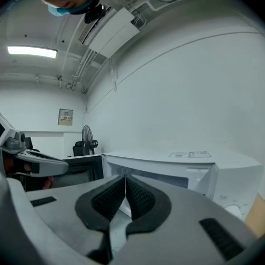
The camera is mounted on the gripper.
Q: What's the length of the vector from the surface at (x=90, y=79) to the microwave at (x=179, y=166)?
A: around 303 cm
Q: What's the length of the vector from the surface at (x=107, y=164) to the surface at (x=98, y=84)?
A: around 240 cm
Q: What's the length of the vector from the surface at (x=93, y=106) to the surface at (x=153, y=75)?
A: around 181 cm
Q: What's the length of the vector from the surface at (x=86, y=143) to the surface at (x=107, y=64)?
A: around 202 cm
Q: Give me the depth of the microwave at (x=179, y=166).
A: around 13 cm
